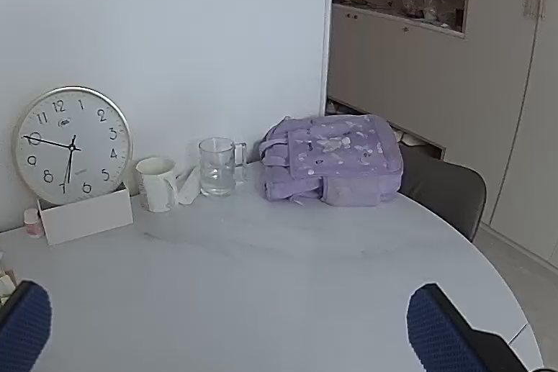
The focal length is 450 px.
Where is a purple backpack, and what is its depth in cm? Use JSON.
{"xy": [334, 160], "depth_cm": 102.2}
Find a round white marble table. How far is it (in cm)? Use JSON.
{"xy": [222, 350], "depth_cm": 64.9}
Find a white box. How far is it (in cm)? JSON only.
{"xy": [87, 217], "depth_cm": 88.2}
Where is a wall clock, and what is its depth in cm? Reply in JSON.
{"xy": [71, 145], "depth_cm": 89.2}
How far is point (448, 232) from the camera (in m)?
0.909
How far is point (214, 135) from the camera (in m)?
1.119
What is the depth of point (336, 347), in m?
0.646
